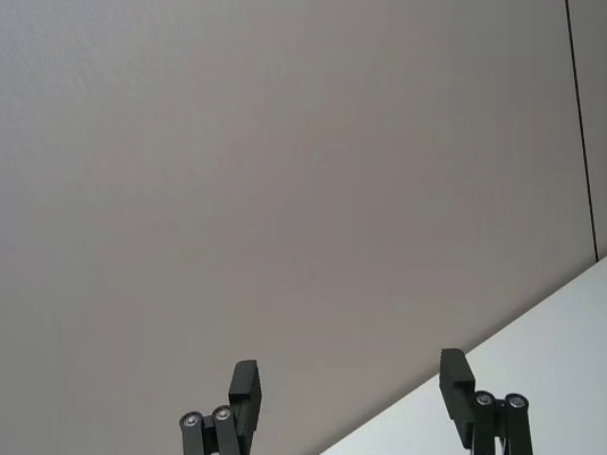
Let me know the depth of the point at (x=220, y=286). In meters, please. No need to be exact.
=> That's 0.35 meters.
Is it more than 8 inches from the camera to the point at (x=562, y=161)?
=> yes
